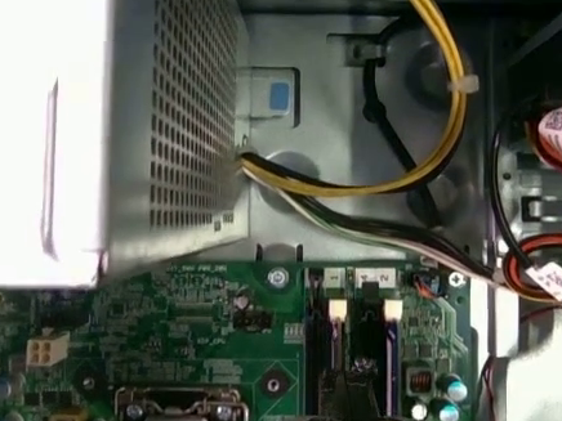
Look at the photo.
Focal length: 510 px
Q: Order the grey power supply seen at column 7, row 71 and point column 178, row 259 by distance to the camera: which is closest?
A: The grey power supply seen at column 7, row 71
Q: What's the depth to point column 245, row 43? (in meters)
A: 0.208 meters
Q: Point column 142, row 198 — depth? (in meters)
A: 0.086 meters
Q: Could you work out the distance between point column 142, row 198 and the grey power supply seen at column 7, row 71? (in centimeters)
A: 2.7 centimeters
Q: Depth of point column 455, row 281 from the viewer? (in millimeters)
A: 205 millimeters
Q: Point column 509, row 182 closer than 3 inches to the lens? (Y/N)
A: N
